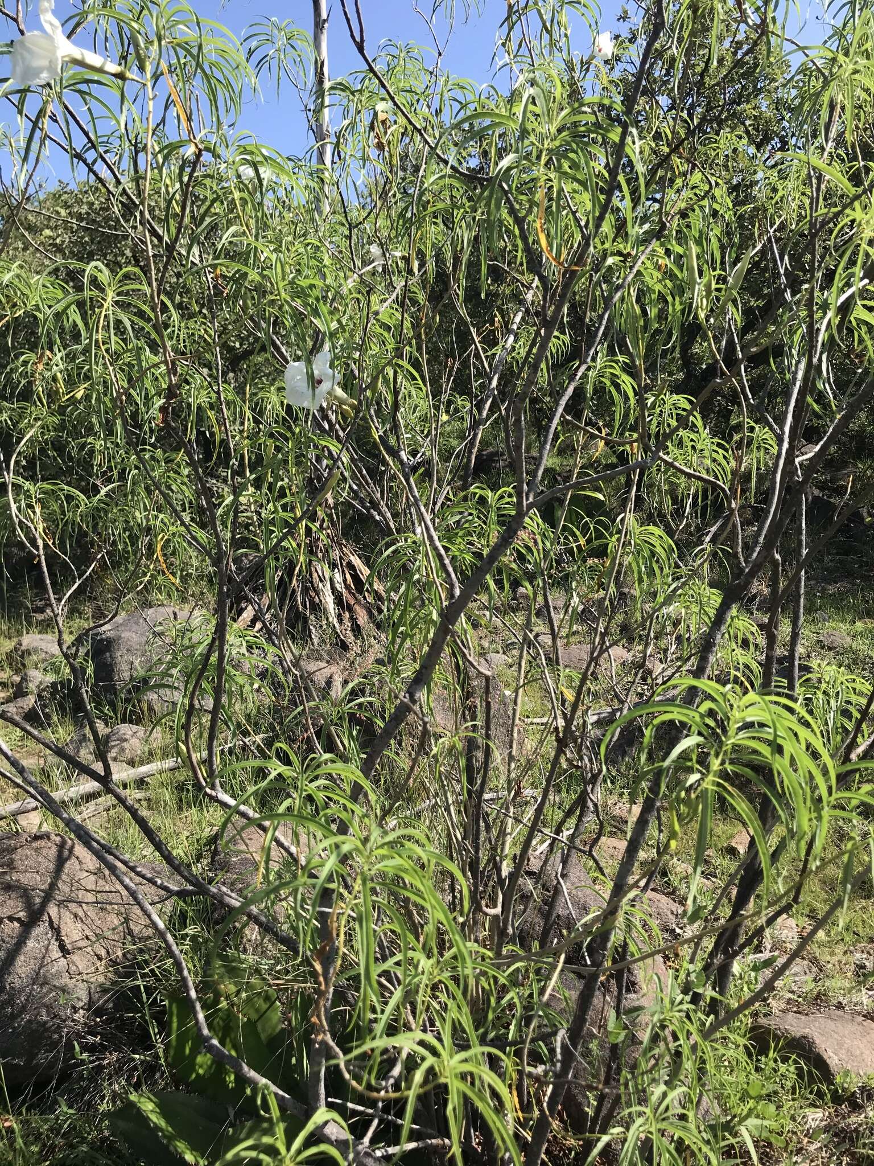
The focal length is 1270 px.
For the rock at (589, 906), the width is 36 cm.
